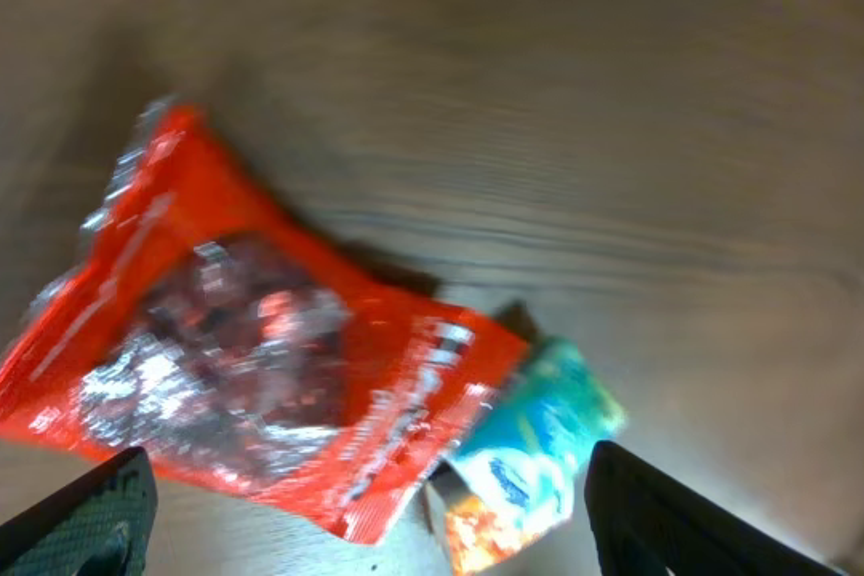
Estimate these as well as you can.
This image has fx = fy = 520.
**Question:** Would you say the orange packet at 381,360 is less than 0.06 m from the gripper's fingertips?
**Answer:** Nope

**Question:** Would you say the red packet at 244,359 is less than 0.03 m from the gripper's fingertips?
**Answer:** Nope

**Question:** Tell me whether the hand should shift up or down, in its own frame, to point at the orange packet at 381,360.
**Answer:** Down

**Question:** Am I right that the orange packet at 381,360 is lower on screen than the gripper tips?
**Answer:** Nope

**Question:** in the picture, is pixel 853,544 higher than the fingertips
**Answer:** Nope

